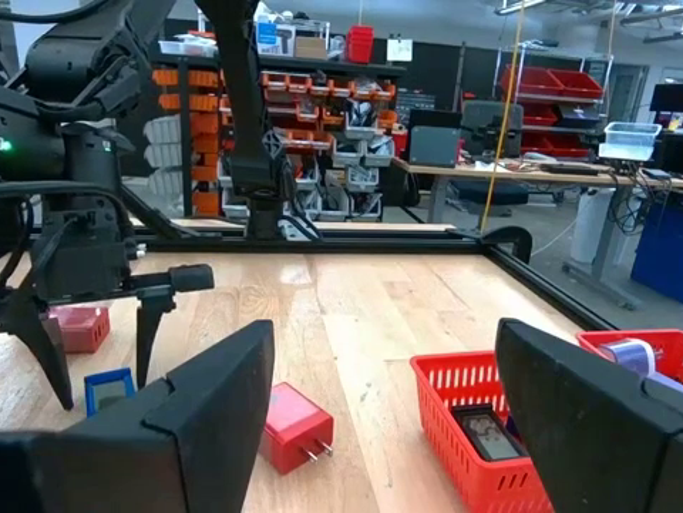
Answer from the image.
1. Along the viewing direction, how far away is pixel [675, 120] in m?
Depth: 4.3 m.
2. Out of pixel [673, 258] and pixel [306, 488], which is closer in?
I'd say pixel [306, 488].
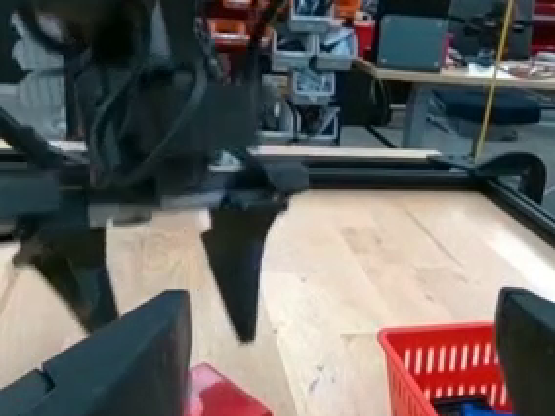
3. Along the viewing direction, how far away is pixel [8, 344] in m?
Depth: 0.4 m.
4. Out of pixel [313, 262] and pixel [45, 98], which is closer in?
I'd say pixel [313, 262].
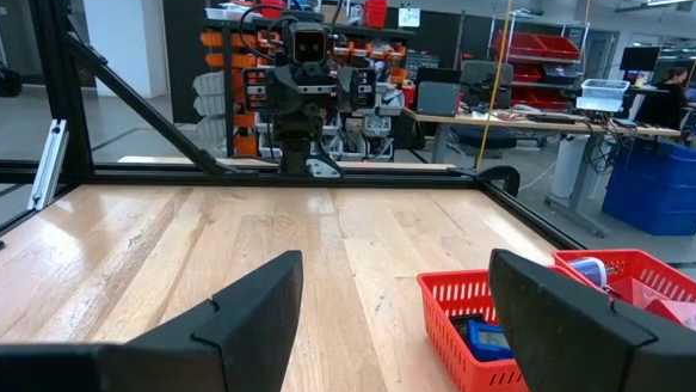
5. Along the viewing direction, how far away is pixel [402, 258] in m?
Depth: 0.5 m.
6. Out of pixel [610, 98] and pixel [547, 234], which is closer in?
I'd say pixel [547, 234].
